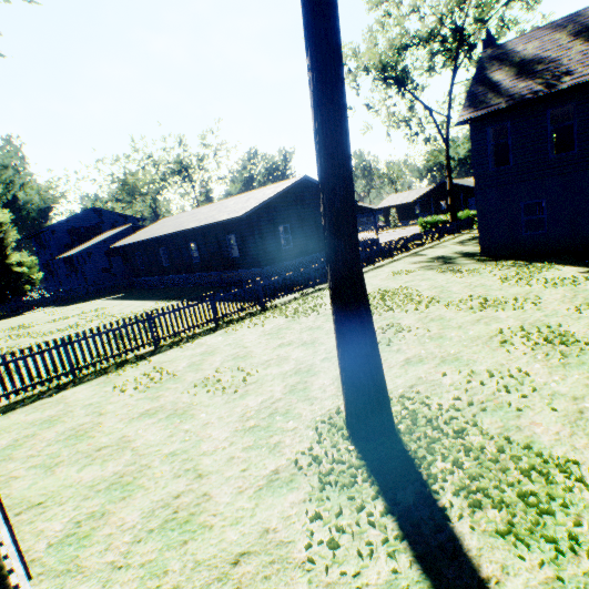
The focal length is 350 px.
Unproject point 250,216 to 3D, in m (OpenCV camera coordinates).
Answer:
(-2.73, -4.92, 22.69)

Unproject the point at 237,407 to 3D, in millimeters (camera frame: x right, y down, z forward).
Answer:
(-1077, 2200, 7000)

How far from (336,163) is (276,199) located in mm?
20356

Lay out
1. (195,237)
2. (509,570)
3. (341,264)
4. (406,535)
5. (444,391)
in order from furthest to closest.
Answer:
1. (195,237)
2. (444,391)
3. (341,264)
4. (406,535)
5. (509,570)

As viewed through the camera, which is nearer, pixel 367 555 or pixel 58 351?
pixel 367 555

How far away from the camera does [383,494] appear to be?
4069 mm

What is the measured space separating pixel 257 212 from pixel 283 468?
19669 millimetres

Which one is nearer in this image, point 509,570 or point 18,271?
point 509,570

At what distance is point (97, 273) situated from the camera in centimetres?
3817

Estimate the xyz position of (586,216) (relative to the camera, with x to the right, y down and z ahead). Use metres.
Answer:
(12.94, -3.45, 14.89)

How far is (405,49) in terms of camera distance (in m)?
28.4

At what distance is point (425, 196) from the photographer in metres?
60.0

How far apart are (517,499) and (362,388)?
2.08 meters

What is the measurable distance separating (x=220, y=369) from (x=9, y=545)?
5928 millimetres

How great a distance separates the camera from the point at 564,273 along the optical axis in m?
12.1

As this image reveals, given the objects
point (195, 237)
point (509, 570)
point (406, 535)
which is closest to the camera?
point (509, 570)

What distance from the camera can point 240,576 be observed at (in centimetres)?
349

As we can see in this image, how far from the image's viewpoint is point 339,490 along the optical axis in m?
4.24

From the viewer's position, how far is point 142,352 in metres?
12.5

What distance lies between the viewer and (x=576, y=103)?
14209 millimetres

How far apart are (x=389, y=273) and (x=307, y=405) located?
535 inches

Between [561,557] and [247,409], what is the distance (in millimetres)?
5029

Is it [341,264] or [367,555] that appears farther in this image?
[341,264]
